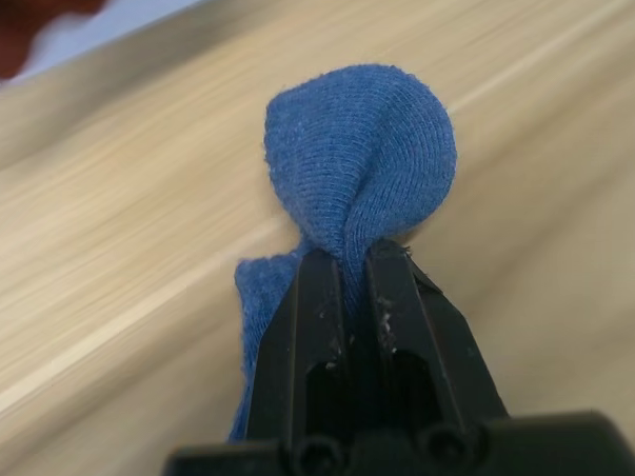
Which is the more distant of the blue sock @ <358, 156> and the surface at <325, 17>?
the surface at <325, 17>
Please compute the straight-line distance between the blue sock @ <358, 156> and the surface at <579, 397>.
roughly 8.6 cm
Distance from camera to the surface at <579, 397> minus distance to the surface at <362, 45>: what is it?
roughly -5.6 cm
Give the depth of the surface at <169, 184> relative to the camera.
roughly 13.3 cm
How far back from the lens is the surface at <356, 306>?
roughly 8.6 cm
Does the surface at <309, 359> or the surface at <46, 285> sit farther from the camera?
the surface at <46, 285>
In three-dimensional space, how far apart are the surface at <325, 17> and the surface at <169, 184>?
roughly 9.7 cm
